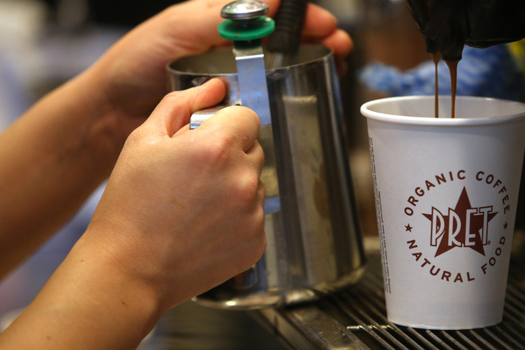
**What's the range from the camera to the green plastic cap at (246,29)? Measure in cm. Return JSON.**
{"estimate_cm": 47.5}

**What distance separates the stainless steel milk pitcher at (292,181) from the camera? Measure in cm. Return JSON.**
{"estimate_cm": 49.9}

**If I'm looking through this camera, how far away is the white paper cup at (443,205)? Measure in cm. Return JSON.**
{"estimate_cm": 45.2}

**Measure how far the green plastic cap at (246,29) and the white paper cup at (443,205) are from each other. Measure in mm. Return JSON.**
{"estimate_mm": 136}

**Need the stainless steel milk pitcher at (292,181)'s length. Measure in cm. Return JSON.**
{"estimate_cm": 13.5}

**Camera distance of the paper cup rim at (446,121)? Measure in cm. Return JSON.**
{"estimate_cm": 44.1}

